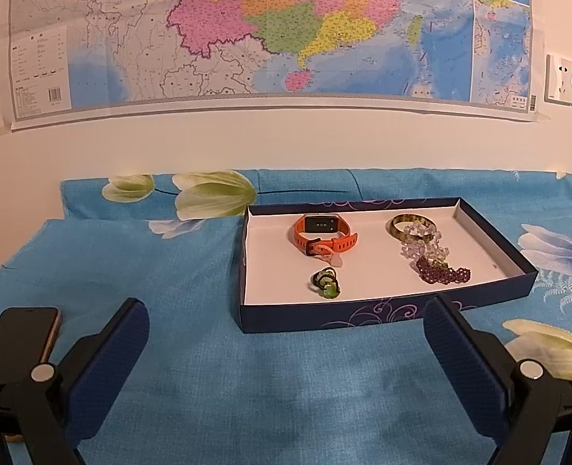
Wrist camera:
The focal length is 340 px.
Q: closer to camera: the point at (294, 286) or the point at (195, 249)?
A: The point at (294, 286)
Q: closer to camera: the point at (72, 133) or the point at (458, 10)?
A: The point at (458, 10)
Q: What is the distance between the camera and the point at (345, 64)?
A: 43.2 cm
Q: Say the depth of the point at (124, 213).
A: 48.6 cm
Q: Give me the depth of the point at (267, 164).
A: 49.6 cm
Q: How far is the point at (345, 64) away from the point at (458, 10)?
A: 20.9 cm
